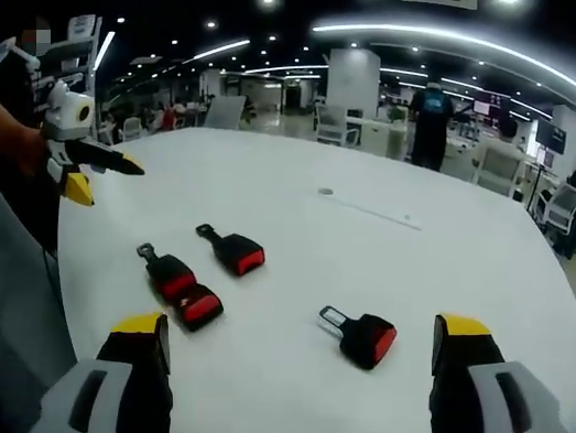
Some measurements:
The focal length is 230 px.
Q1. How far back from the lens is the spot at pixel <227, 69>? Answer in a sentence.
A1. From where the picture was taken, the spot at pixel <227, 69> is about 5.266 m away.

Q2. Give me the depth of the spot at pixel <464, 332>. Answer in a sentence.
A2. Relative to the camera, the spot at pixel <464, 332> sits at a depth of 0.070 m.

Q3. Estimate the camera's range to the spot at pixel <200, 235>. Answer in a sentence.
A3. From the lens, the spot at pixel <200, 235> is about 0.401 m away.

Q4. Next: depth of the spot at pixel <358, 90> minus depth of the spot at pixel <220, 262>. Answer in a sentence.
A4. From the viewpoint, the spot at pixel <358, 90> is farther than the spot at pixel <220, 262> by approximately 4.107 m.

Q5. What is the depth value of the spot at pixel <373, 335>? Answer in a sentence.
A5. From the lens, the spot at pixel <373, 335> is about 0.199 m away.

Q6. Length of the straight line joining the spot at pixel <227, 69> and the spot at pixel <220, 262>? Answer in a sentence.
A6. distance from the spot at pixel <227, 69> to the spot at pixel <220, 262> is roughly 6.557 m

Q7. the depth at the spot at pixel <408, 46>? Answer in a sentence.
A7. The camera depth at the spot at pixel <408, 46> is 3.677 m.

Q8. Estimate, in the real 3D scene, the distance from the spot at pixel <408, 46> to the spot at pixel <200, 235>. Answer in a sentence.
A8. The real-world distance between the spot at pixel <408, 46> and the spot at pixel <200, 235> is approximately 5.809 m.

